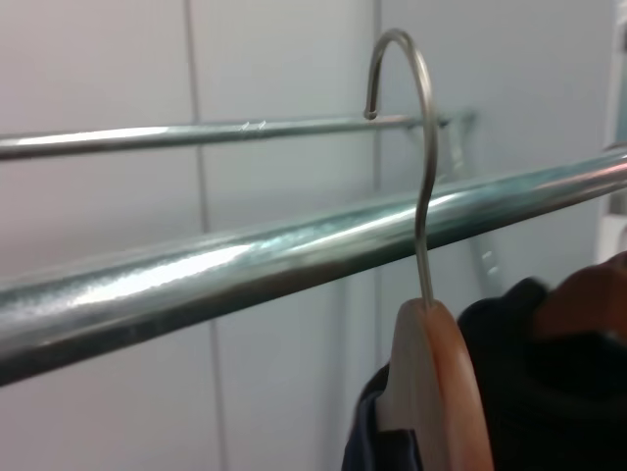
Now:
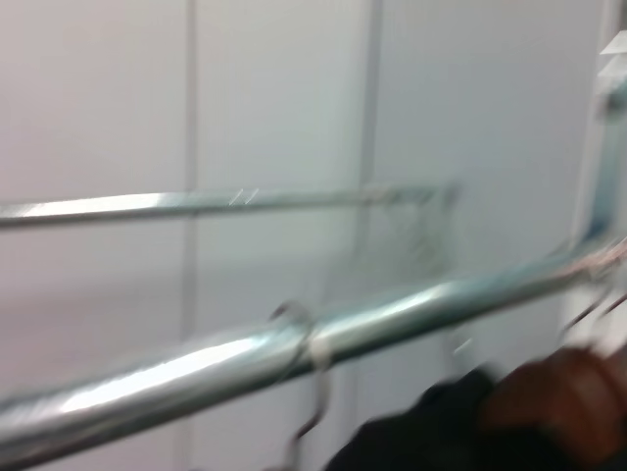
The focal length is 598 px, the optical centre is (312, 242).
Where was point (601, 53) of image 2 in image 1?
out of view
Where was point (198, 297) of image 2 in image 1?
[214, 232]
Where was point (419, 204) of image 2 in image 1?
[441, 126]
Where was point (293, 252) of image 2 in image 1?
[310, 183]
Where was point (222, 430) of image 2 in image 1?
[246, 364]
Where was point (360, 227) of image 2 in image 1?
[377, 155]
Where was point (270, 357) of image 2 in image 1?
[310, 253]
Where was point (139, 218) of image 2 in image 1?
[149, 144]
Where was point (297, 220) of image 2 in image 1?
[312, 149]
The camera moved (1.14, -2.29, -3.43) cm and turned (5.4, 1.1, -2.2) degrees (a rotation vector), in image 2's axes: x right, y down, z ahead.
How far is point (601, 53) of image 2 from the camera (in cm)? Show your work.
Same point in image 1: out of view, so can't triangulate
Depth by eye: about 86.5 cm
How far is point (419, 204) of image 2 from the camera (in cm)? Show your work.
Same point in image 1: (441, 126)
Lens distortion: small
Without the rotation = (441, 126) rotated by (-5.4, -1.1, 2.2) degrees = (431, 189)
Shift in y = 189 - 204 = -15 px
Pixels from centre = 189 - 242 = -53 px
Depth = (focal length * move down - pixels from centre * move ahead) / shift = (598 * (-2.29) - (-53) * (-3.43)) / (-15) = (-1369.42 - 181.79) / (-15) = -1551.21 / (-15) = 103.4 cm
